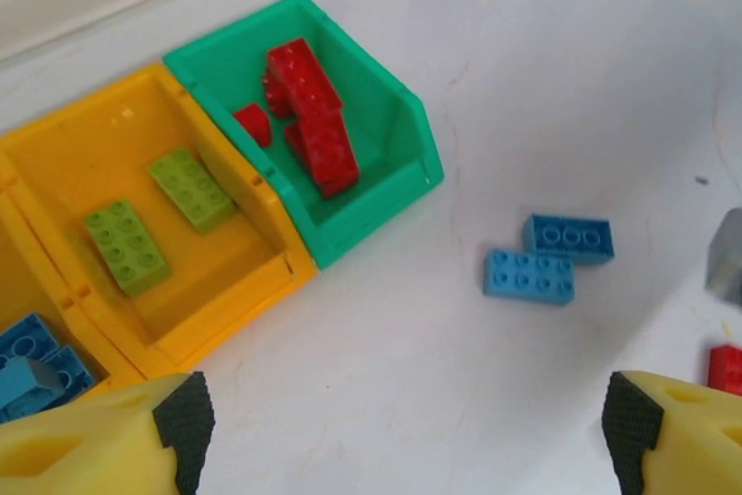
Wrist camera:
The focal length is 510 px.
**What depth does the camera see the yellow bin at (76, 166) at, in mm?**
351

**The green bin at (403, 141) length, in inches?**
7.3

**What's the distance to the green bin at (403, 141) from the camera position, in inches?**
15.2

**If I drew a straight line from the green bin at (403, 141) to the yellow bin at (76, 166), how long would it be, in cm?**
23.3

